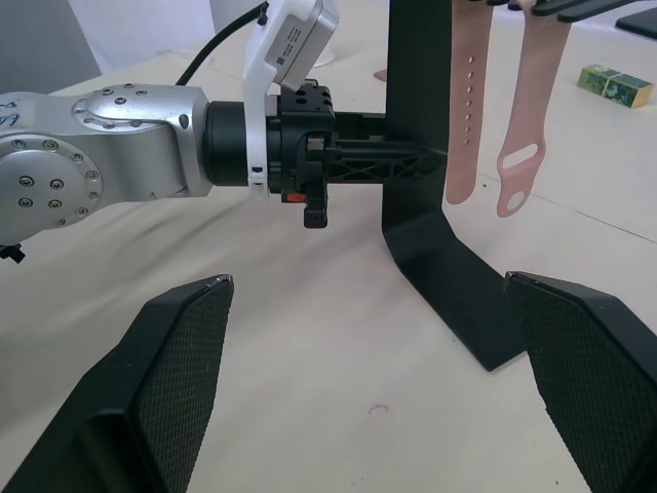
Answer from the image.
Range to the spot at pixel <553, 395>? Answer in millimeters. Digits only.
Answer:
83
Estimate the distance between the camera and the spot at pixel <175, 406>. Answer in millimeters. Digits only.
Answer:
68
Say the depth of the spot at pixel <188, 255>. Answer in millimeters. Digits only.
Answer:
301
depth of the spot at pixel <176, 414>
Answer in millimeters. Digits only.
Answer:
69
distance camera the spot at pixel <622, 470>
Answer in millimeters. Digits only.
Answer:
64
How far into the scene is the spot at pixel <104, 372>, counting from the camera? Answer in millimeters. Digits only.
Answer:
62
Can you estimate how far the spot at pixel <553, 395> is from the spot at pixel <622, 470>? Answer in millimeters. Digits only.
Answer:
19
